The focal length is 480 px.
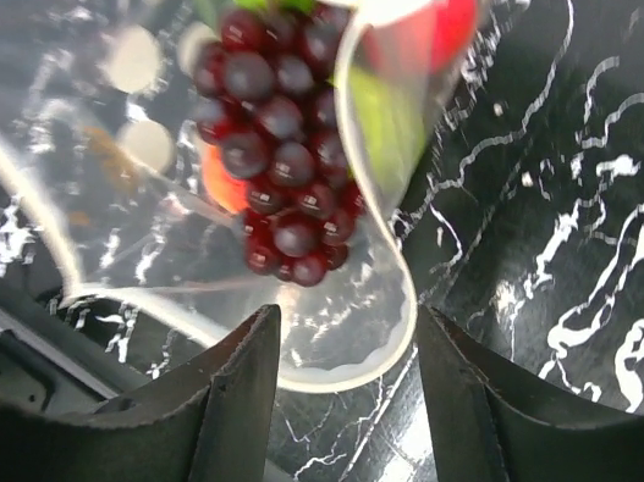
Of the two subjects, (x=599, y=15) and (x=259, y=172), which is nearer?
(x=259, y=172)

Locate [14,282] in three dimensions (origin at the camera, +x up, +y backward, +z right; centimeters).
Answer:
(-3.5, -41.5, -25.8)

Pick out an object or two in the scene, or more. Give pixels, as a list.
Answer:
- red fruit (452,14)

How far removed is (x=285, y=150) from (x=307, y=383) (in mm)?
96

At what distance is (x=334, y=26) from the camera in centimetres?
21.4

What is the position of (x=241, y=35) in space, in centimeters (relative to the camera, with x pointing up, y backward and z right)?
(8.5, -20.3, -3.3)

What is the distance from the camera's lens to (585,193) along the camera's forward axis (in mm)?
284

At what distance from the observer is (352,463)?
1.058ft

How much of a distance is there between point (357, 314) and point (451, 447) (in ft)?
0.750

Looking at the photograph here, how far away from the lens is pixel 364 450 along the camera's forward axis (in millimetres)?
320

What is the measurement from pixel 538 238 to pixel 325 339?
0.508ft

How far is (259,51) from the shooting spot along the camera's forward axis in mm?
205

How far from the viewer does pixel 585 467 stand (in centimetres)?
4.6

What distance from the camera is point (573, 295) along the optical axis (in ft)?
0.930

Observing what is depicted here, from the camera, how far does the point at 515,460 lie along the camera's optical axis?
0.058 meters

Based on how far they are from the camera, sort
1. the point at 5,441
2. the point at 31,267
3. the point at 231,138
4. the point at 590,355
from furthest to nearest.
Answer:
the point at 31,267 > the point at 590,355 > the point at 231,138 > the point at 5,441

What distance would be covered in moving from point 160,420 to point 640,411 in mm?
307

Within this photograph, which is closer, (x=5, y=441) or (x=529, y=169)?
(x=5, y=441)
